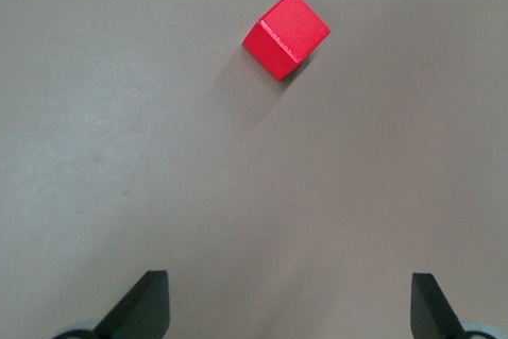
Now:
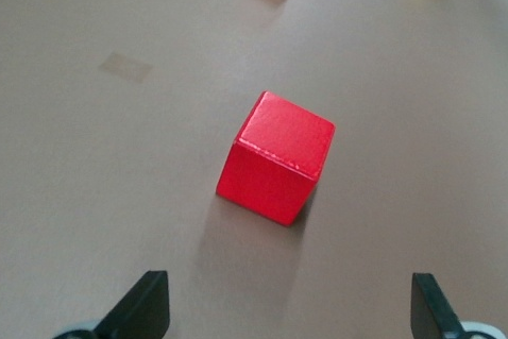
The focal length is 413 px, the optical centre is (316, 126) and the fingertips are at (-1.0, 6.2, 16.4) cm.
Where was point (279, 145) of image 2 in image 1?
[284, 33]
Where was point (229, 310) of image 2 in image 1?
[225, 113]
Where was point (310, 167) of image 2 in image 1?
[298, 54]
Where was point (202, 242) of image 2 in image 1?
[224, 71]
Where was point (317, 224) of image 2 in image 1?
[298, 85]
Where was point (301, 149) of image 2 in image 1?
[297, 40]
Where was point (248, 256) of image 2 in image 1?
[247, 88]
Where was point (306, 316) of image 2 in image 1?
[266, 133]
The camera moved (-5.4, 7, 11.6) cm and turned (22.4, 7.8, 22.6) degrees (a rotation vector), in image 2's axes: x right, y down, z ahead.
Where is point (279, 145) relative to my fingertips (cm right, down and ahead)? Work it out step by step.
Same point in image 1: (284, 33)
Lens distortion: small
Without the rotation = (284, 33) rotated by (-22.4, -7.8, -22.6) degrees = (225, 224)
Parallax in y = 224 - 145 = 79 px
Pixels from centre = 224 - 126 = 98 px
Depth = (focal length × move down - pixels from centre × move ahead) / parallax = (413 × 7 - 98 × 11.6) / 79 = (2891 - 1136.8) / 79 = 1754.2 / 79 = 22.2 cm
Right of the camera = (x - centre x) × depth / focal length = (279 - 316) × 22.2 / 413 = -2.0 cm
Down from the camera = (y - centre y) × depth / focal length = (145 - 126) × 22.2 / 413 = 1.0 cm
Offset = (right, down, depth) - fingertips = (-2.0, 1.0, 22.2) - (-1.0, 6.2, 16.4) = (-1.0, -5.2, 5.8) cm
Between the fingers? no
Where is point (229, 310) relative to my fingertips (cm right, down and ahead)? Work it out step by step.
Same point in image 1: (225, 113)
Lens distortion: small
Without the rotation = (225, 113) rotated by (-22.4, -7.8, -22.6) degrees = (191, 335)
Parallax in x = 191 - 229 = -38 px
Pixels from centre = 191 - 316 = -125 px
Depth = (focal length × move right - pixels from centre × move ahead) / parallax = (413 × (-5.4) - (-125) × 11.6) / (-38) = (-2230.2 - (-1450)) / (-38) = -780.2 / (-38) = 20.5 cm
Right of the camera = (x - centre x) × depth / focal length = (229 - 316) × 20.5 / 413 = -4.3 cm
Down from the camera = (y - centre y) × depth / focal length = (310 - 126) × 20.5 / 413 = 9.1 cm
Offset = (right, down, depth) - fingertips = (-4.3, 9.1, 20.5) - (-1.0, 6.2, 16.4) = (-3.3, 2.9, 4.1) cm
Between the fingers? no
